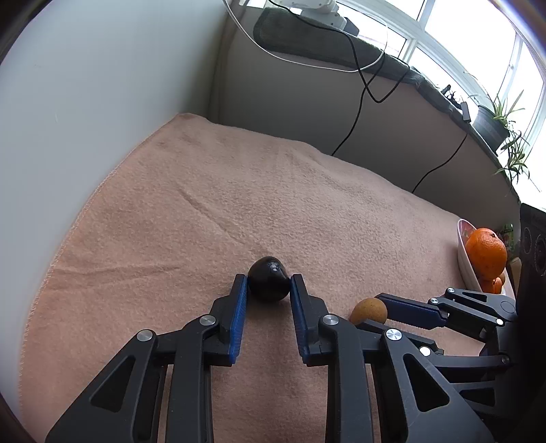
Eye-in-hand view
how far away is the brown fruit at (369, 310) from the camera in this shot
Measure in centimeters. 11.5
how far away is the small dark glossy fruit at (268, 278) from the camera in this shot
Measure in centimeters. 11.0
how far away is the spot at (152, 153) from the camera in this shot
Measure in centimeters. 16.7
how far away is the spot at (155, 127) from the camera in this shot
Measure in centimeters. 18.7
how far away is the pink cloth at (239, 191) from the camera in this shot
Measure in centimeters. 17.0
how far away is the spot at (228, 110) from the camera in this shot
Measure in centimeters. 35.2
